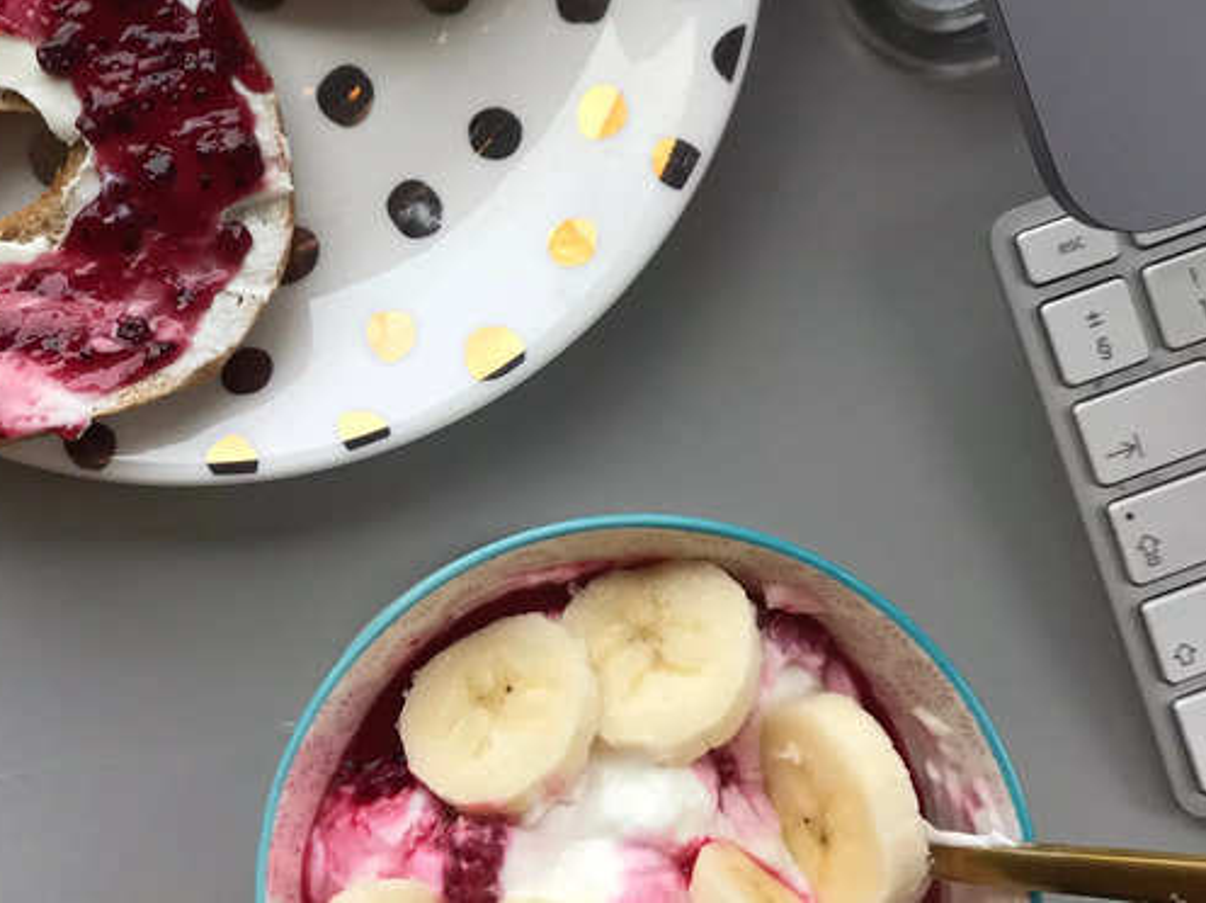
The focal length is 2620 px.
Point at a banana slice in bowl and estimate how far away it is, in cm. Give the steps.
Position in the image: (670, 656)
Opposite edges: (639, 569), (702, 753)
Size in pixels = √((702 − 639)² + (753 − 569)²) = 194 px
Physical size ≈ 2.8 cm
Depth = focal length × physical size / size in pixels = 2620 × 2.8 / 194 = 37.8 cm
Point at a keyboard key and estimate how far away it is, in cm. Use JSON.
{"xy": [1153, 423], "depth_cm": 42.1}
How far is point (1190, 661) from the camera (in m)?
0.42
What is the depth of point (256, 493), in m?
0.43
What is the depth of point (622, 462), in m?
0.43
